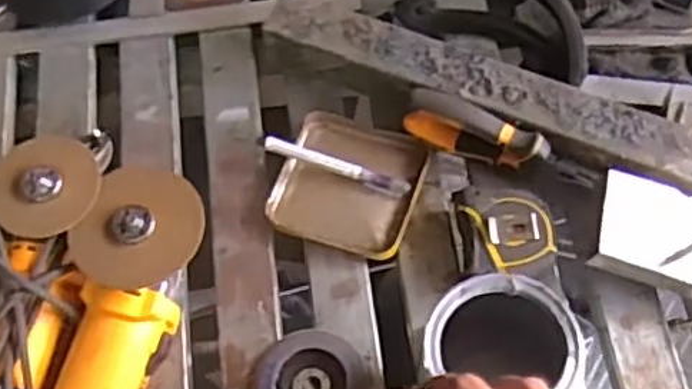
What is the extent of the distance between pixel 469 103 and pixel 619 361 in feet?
0.780

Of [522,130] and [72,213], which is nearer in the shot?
[72,213]

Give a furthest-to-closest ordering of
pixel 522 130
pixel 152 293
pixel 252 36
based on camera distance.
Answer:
1. pixel 252 36
2. pixel 522 130
3. pixel 152 293

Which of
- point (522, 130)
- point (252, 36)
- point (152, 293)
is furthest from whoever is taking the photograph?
point (252, 36)

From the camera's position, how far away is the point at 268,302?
66.1cm

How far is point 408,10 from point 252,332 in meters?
0.321

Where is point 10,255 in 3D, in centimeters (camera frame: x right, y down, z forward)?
(-24.6, 4.5, 60.4)

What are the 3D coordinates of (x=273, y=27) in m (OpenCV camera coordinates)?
(-0.062, -0.143, 0.724)

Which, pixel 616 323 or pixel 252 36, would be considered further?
pixel 252 36

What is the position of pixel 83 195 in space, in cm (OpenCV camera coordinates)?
(-19.3, 0.1, 60.8)

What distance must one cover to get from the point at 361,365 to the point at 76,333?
0.701 feet

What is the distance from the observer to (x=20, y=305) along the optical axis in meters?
0.577

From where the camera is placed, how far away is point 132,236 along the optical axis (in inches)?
23.26

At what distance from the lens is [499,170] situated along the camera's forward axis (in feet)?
2.320

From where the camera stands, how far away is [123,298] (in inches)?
23.07

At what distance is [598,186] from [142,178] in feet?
1.151

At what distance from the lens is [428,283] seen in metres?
0.662

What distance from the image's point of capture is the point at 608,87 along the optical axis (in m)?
0.735

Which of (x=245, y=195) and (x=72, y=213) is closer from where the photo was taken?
(x=72, y=213)

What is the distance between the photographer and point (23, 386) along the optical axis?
573 mm

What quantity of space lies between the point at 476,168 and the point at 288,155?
0.164 meters

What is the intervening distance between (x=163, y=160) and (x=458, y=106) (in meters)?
0.258

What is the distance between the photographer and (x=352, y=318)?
0.649 m
